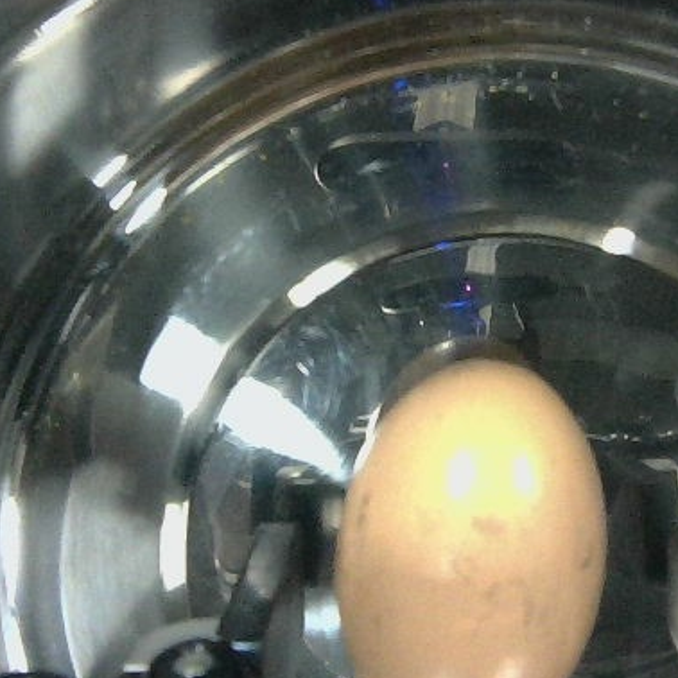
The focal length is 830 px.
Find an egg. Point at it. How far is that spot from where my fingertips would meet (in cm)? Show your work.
Where the fingertips would meet: pixel (481, 559), depth: about 16.0 cm
Egg: pixel (474, 535), depth: about 12.0 cm
Ahead = object depth - fingertip depth = 12.0 - 16.0 = -4.0 cm
Right of the fingertips: about -0.4 cm
Down from the fingertips: about -1.8 cm
Distance = sqrt(ahead^2 + right^2 + down^2) = sqrt((-4.0)^2 + (-0.4)^2 + (-1.8)^2) = 4.4 cm
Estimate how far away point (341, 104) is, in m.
0.14
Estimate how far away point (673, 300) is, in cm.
15.7
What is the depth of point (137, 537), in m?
0.16
